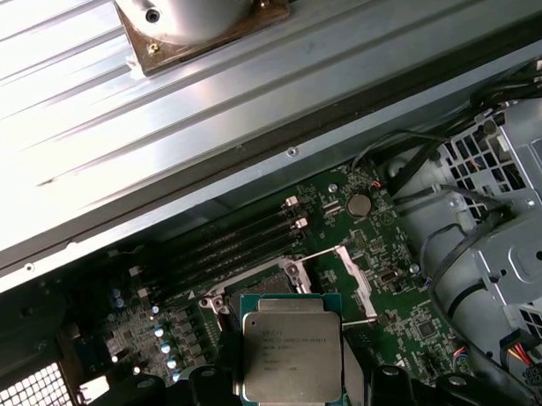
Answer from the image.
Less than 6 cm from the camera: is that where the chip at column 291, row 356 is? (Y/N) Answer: N
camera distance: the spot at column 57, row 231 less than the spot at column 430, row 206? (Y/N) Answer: Y
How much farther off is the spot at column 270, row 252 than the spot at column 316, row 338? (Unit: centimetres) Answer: 16.1 cm
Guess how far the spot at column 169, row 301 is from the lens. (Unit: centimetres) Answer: 30.8 cm
